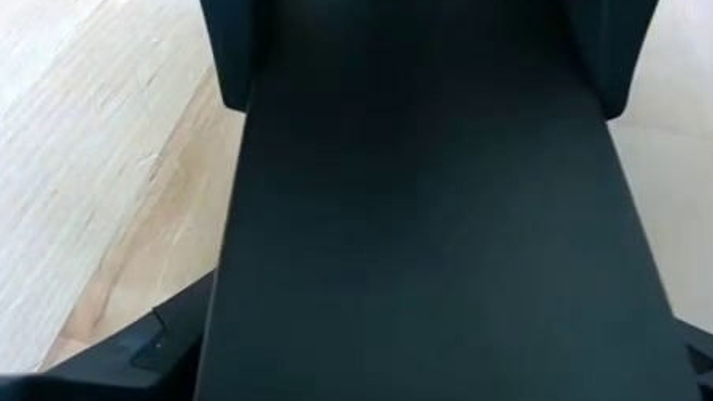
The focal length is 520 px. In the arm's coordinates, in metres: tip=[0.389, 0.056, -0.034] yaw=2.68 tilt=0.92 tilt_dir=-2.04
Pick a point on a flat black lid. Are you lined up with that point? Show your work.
Flat black lid: at (436, 209)
Where the gripper would land, going straight down: (392, 269)
Error right in the image ~ 0.002 m
Error up in the image ~ -0.009 m (measured parallel to the ground, though from here the point appears above the landing spot)
Image right, in the arm's axes = (cos(yaw), sin(yaw)) = (cos(2.68), sin(2.68)) = (-0.895, 0.445)
Image up, in the arm's axes = (-sin(yaw), cos(yaw)) = (-0.445, -0.895)
Move = error right * image right + error up * image up = 0.002 * (-0.895, 0.445) + (-0.009) * (-0.445, -0.895) = (0.002, 0.009) m
New position = tip + move = (0.389, 0.056) + (0.002, 0.009) = (0.391, 0.065) m
Length of the move = sqrt(0.002**2 + 0.009**2) = 0.009 m
Lined up (within 0.02 m)? 0.009 < 0.02, so yes
